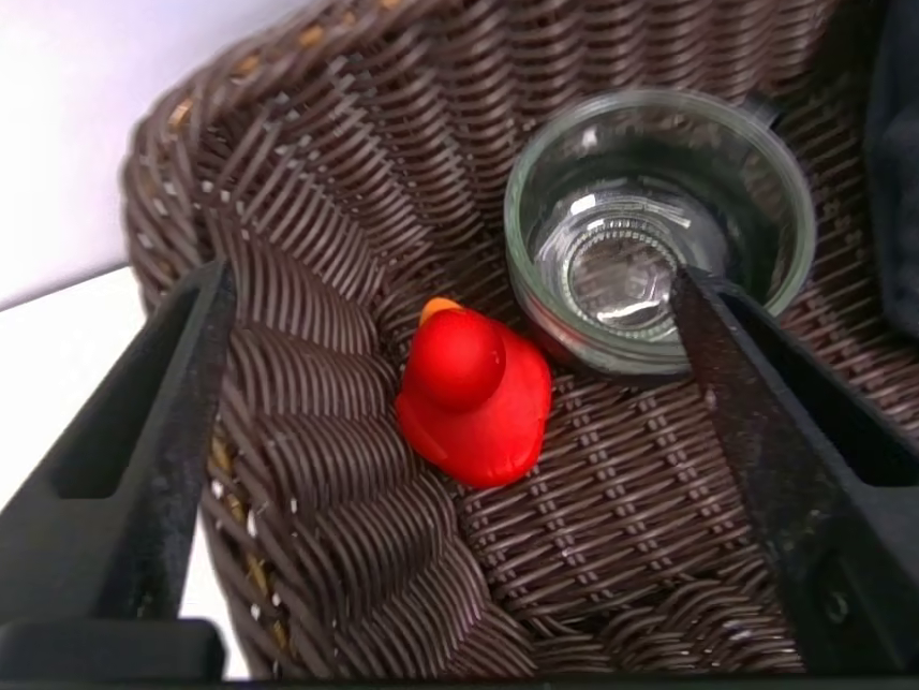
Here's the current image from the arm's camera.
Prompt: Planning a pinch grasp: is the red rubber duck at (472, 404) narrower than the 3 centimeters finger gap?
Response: no

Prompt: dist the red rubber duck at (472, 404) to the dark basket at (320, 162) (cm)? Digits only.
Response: 7.8

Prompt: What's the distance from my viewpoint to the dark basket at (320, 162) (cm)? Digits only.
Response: 19.1

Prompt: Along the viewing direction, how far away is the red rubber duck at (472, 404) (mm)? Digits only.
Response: 188

